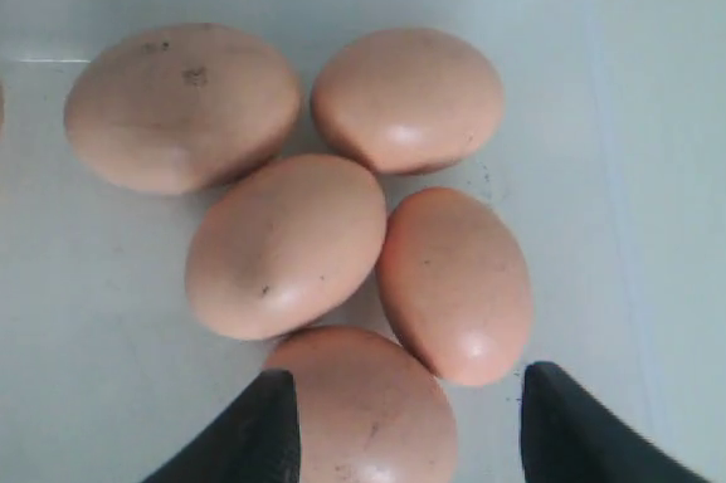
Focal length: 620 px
Is the brown egg at pixel [407, 101] higher or lower than the gripper's aim point in the wrist camera, and by what distance? A rough figure will do.
=> Shift 5cm up to line up.
Would the gripper still be short of the brown egg at pixel [407, 101] after advancing 3cm in the direction it points? Return a boolean.
=> true
